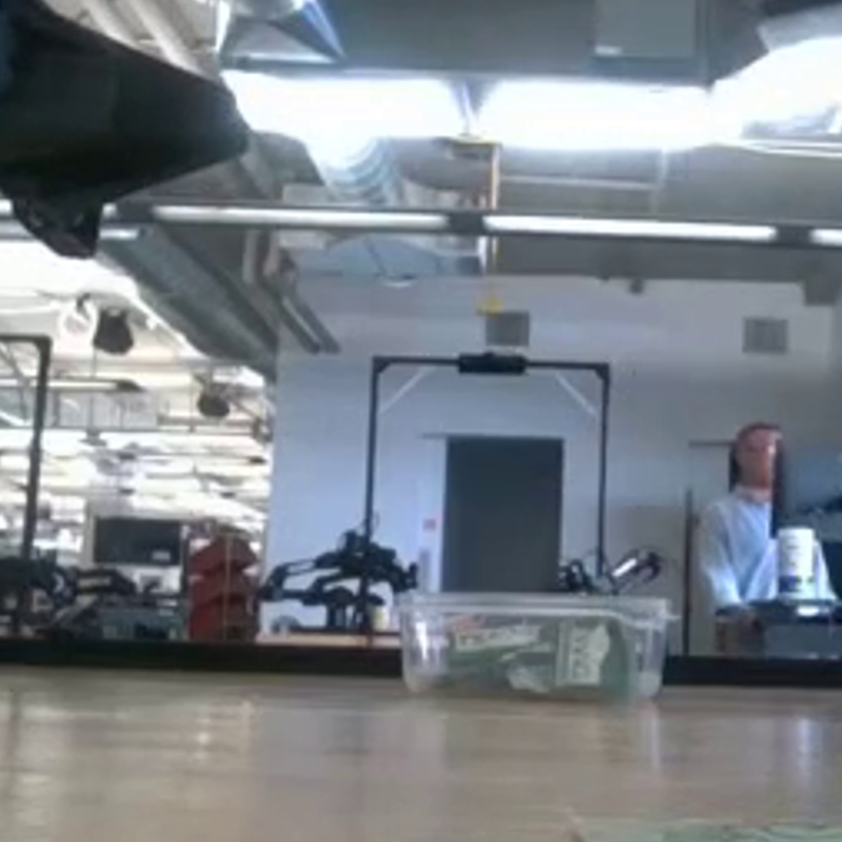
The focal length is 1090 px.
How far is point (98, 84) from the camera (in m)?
0.338
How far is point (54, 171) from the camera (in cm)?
37.4
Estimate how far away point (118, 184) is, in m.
0.375
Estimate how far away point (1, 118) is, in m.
0.326
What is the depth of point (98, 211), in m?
0.444
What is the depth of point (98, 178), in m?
0.373
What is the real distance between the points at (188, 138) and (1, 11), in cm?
6.4
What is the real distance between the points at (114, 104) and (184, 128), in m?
0.021
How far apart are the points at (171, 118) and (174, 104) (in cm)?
0.5
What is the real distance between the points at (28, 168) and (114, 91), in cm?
6.1
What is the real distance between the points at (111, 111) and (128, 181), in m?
0.039
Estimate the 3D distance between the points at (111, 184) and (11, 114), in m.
0.048
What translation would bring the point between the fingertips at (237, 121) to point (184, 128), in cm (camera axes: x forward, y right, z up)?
-1.3, -1.3, -0.7
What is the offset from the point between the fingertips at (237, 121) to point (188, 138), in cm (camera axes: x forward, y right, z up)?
0.8, -2.0, -0.3
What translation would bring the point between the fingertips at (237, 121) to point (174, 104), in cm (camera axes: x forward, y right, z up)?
-1.9, -1.4, -0.1
